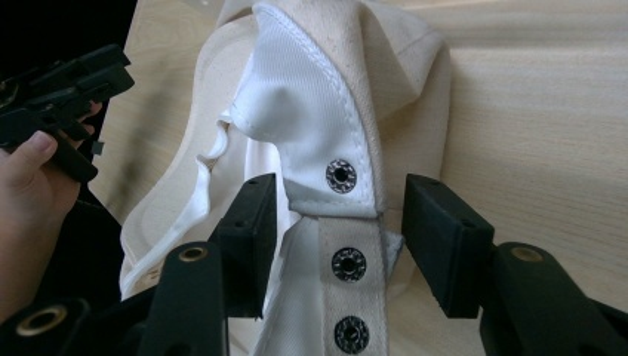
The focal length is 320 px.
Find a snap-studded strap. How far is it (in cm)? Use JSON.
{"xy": [345, 260], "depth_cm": 8.3}
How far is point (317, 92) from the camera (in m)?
0.080
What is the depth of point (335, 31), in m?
0.081
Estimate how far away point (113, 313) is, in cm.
6.3
